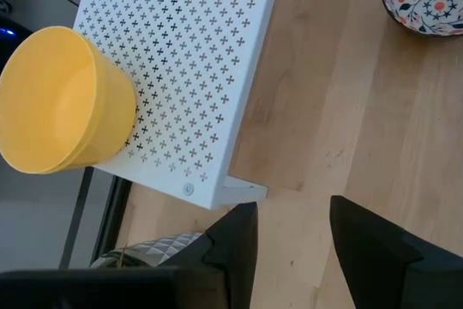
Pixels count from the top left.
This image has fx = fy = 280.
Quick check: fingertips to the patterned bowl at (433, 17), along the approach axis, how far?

9.1 in

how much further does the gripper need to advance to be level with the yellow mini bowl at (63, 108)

6.5 in

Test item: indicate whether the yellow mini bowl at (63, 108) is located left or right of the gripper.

Left

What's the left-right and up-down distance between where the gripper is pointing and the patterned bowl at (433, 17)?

Right by 6.6 in, up by 3.7 in

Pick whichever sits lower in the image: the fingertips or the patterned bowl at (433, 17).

The fingertips

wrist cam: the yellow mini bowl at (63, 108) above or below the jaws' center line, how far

Up by 0.4 in

